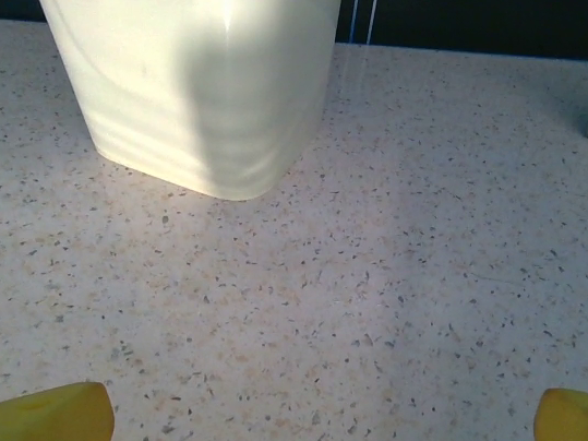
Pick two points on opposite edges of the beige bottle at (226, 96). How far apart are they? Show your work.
Real span ≈ 13.9 cm
Opposite edges: (76, 96), (323, 96)
Apparent span = 323 - 76 = 247 px
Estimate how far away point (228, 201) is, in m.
0.236
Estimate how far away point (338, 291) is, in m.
0.201
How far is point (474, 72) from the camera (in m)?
0.387
